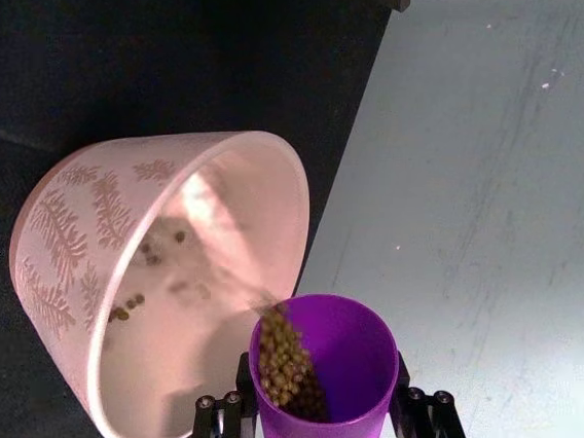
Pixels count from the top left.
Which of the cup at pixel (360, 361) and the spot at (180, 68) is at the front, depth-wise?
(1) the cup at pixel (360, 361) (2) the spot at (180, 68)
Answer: 1
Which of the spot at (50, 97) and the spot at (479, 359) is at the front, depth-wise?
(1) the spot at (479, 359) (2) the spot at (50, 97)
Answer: 2
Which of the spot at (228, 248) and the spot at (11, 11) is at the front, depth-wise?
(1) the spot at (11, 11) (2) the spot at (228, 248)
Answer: 1
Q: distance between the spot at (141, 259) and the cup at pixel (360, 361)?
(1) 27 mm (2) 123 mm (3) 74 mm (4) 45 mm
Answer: 2
